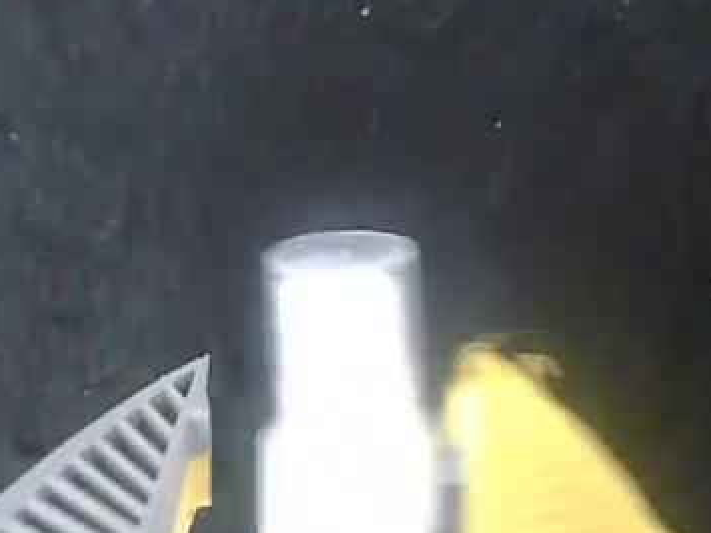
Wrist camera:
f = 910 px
Q1. What's the depth of the spot at <113, 93> in this frame?
A1. 0.115 m

Q2. Taking 0.2 m as the threshold, is the spot at <77, 305> beyond it from the camera? Write 1 for yes and 0 for no.
A2. 0

Q3. For this image, is the spot at <139, 477> less than 0.24 m away from the camera? Write 1 for yes and 0 for no.
A3. 1

Q4. Report the point-to-point distance between the spot at <79, 147> and the spot at <385, 529>.
A4. 0.061 m

